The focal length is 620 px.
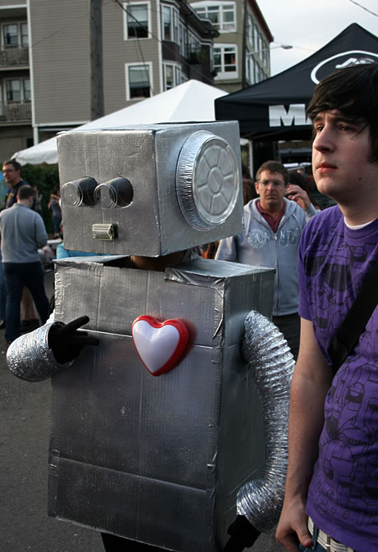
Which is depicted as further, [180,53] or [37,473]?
[180,53]

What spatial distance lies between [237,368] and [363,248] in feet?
2.47

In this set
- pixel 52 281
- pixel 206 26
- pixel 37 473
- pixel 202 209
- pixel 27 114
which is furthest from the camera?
pixel 206 26

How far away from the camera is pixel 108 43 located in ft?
105

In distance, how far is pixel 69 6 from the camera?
32321mm

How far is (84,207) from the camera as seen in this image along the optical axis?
213 cm

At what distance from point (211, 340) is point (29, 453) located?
9.45ft

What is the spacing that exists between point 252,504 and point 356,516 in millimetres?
604

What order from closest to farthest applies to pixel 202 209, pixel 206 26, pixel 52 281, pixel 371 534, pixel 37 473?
pixel 371 534
pixel 202 209
pixel 37 473
pixel 52 281
pixel 206 26

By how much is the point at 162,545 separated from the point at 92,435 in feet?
1.46

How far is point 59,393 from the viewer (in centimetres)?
228

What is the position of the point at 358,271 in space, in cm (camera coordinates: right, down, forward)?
(41, -1, 150)

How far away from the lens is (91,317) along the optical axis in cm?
222

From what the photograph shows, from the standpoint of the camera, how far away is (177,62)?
3404 centimetres

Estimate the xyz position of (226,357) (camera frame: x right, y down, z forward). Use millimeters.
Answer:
(124, 267, 2028)

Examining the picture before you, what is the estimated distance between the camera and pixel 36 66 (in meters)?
33.0

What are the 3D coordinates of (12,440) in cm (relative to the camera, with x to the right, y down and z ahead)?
(-133, 124, 469)

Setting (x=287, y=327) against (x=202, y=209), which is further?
(x=287, y=327)

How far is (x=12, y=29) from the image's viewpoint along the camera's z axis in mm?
35454

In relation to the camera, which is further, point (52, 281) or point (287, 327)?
point (52, 281)

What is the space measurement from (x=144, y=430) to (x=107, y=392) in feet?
0.63

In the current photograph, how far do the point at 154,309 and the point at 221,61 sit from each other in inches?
2082

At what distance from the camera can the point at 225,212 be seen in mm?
2205
